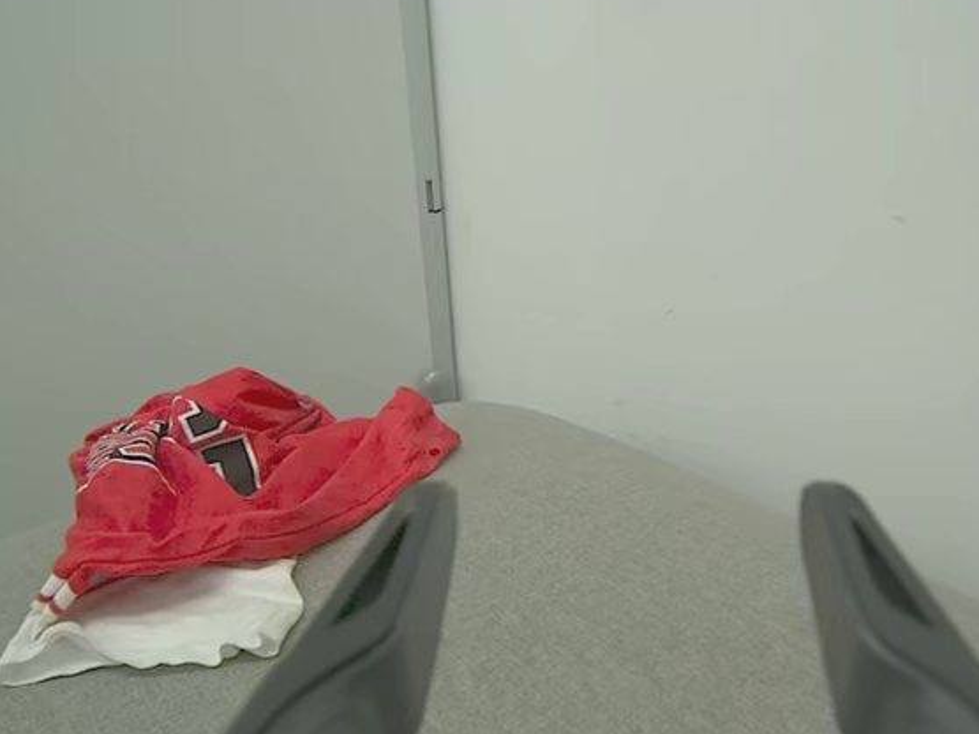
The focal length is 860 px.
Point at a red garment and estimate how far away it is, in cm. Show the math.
Position in the image: (231, 479)
Opposite edges: (76, 506), (440, 421)
Span in the image = √((440 - 76)² + (506 - 421)²) = 374 px
Real span ≈ 22.5 cm
Distance from the camera = focal length × real span / span in the image = 860 × 22.5 / 374 = 51.7 cm
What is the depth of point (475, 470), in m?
0.578
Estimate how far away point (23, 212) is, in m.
0.715
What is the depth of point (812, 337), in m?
0.688
